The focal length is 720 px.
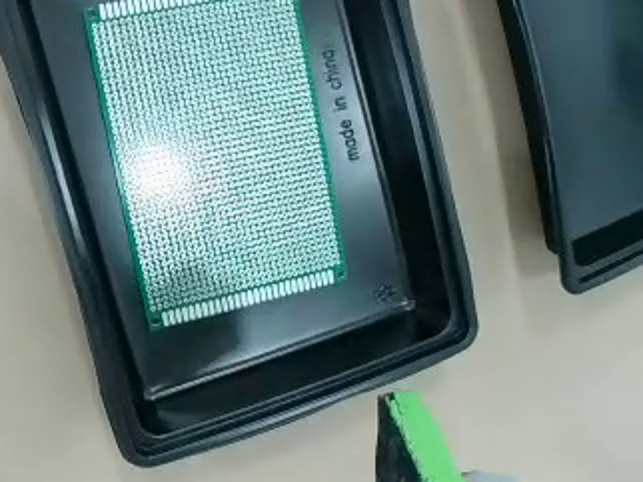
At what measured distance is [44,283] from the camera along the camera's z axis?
240 mm

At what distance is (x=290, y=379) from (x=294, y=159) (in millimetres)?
81

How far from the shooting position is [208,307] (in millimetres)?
262

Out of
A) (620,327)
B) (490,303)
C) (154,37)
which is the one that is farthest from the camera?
(620,327)

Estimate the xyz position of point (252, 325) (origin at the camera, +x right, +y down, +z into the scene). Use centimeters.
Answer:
(-2.5, 3.1, 26.9)

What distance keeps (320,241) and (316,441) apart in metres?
0.082

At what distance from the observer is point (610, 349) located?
34.1 cm

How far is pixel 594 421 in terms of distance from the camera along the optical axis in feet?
1.129

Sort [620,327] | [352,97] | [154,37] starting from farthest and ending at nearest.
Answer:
[620,327] → [352,97] → [154,37]

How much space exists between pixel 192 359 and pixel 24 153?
96mm

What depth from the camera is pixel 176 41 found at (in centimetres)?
24.5

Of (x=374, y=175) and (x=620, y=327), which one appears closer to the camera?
(x=374, y=175)

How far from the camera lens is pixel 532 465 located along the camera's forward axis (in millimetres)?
333

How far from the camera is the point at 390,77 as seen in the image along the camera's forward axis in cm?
25.1

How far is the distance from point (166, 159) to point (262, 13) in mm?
64

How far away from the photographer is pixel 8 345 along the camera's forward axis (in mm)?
238

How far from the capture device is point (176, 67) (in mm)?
246

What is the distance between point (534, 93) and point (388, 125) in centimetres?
6.0

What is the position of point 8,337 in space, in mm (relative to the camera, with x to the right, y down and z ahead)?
(-109, 35, 237)

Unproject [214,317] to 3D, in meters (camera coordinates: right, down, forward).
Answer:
(-0.039, 0.028, 0.263)

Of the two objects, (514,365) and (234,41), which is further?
(514,365)

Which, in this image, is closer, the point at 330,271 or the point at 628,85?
the point at 330,271

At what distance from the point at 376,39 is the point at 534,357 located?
163 millimetres
